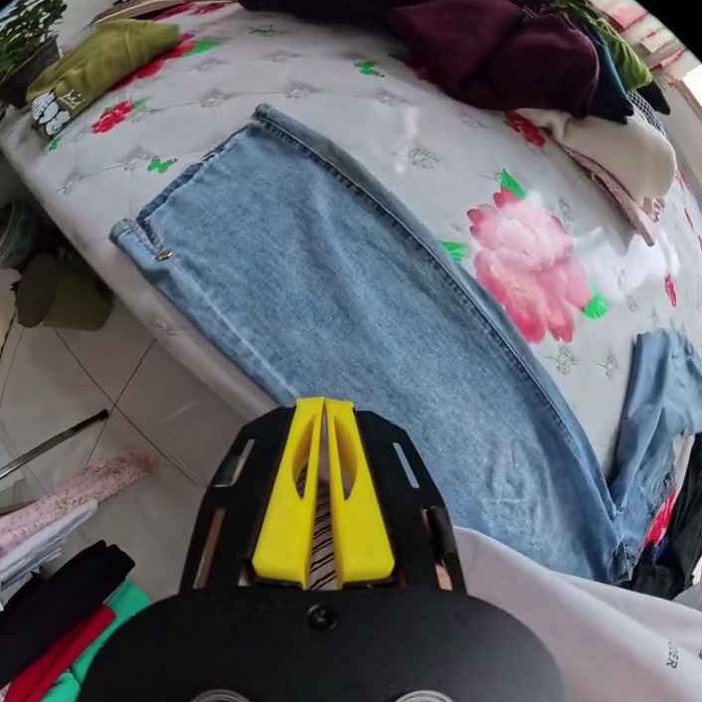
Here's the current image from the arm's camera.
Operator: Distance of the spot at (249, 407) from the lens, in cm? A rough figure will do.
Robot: 25 cm
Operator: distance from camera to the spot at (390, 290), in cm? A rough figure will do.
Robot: 27 cm
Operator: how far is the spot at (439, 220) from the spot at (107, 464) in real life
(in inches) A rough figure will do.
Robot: 51 in
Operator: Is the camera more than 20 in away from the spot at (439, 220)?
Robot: no
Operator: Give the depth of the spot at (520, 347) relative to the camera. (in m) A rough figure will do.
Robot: 0.28 m
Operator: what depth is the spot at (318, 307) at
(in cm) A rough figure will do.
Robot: 25 cm
